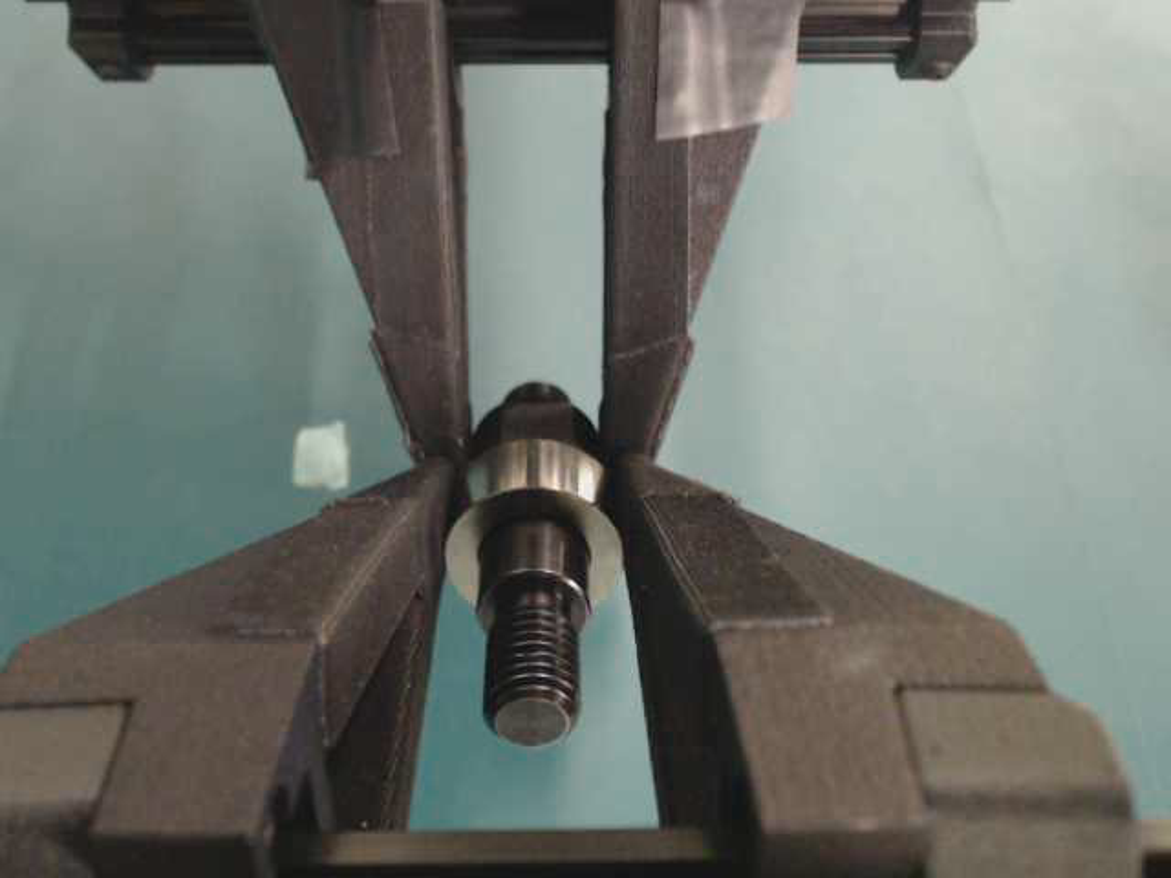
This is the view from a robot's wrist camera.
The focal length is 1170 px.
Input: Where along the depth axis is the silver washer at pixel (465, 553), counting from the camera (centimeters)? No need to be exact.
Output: Roughly 16cm.
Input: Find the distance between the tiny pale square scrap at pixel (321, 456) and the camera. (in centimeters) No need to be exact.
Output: The tiny pale square scrap at pixel (321, 456) sits about 27cm away.
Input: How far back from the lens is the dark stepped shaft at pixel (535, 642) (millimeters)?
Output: I'd estimate 147mm.
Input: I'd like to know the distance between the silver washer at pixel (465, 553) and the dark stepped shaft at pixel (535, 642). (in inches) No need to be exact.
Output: About 1in apart.
